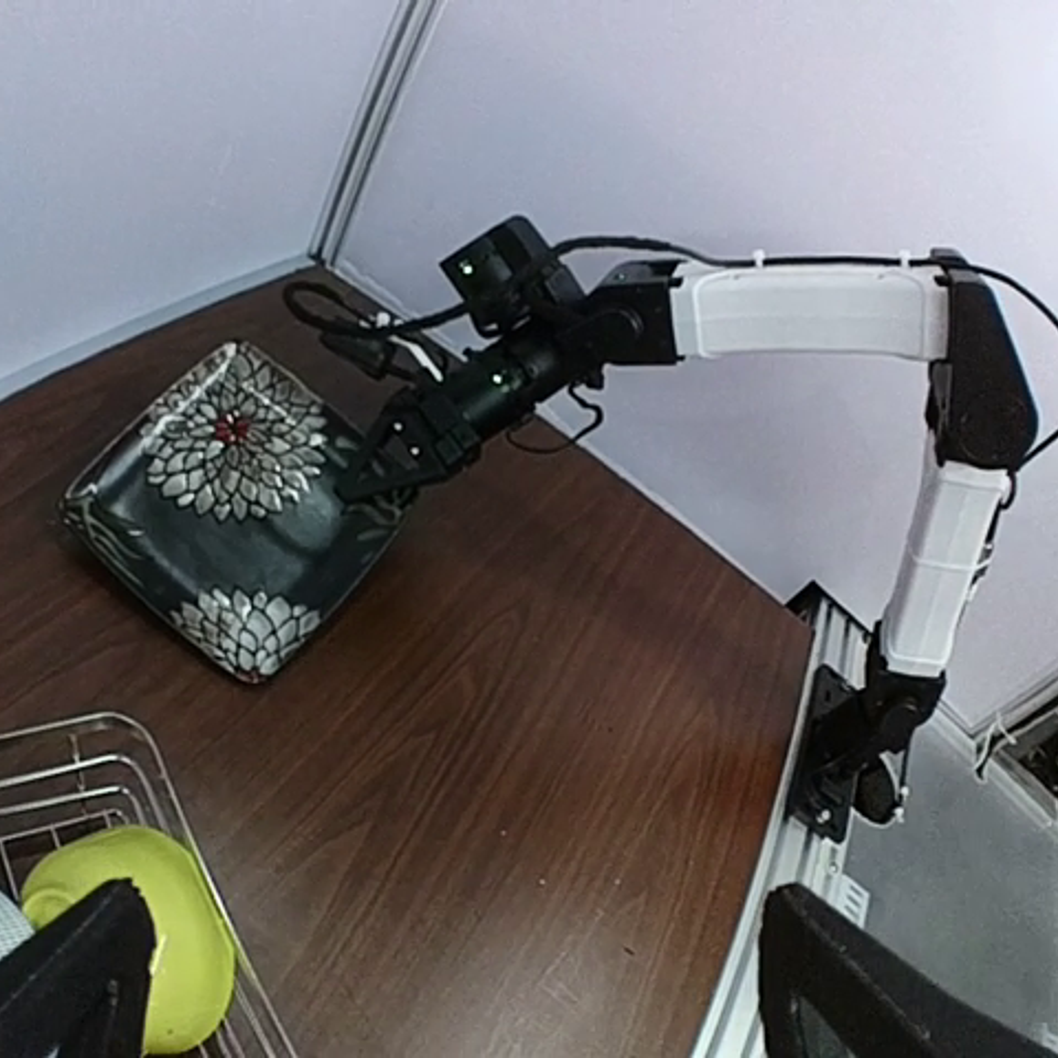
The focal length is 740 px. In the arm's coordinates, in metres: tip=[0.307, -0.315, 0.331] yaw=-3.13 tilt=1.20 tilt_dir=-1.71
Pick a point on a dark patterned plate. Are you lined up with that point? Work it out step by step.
Dark patterned plate: at (210, 508)
Where the gripper would land if it went straight down: (229, 1051)
Gap right in the image ~ -0.070 m
Gap up in the image ~ 0.314 m
Image right, in the arm's axes = (cos(yaw), sin(yaw)) = (cos(-3.13), sin(-3.13)) = (-1.000, -0.012)
Image up, in the arm's axes = (-sin(yaw), cos(yaw)) = (0.012, -1.000)
Move = gap right * image right + gap up * image up = -0.070 * (-1.000, -0.012) + 0.314 * (0.012, -1.000) = (0.074, -0.313) m
Goal = tip + move = (0.307, -0.315) + (0.074, -0.313) = (0.381, -0.628) m
Distance to move = sqrt(0.074**2 + (-0.313)**2) = 0.322 m
Lined up (within 0.02 m)? 0.322 >= 0.02, so no
